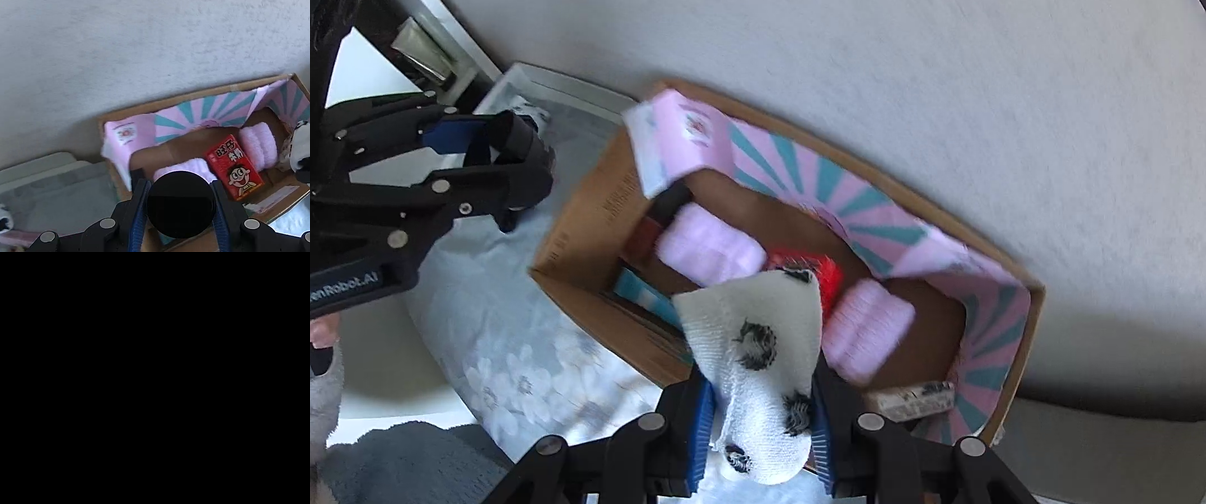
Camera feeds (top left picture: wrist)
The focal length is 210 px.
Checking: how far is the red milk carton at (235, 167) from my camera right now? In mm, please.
256 millimeters
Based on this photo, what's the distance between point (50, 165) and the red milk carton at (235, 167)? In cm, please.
27.4 centimeters
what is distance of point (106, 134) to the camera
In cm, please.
21.6 centimeters
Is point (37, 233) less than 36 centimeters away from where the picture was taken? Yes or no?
yes
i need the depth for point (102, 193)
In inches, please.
11.0 inches
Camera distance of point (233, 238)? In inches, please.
2.6 inches
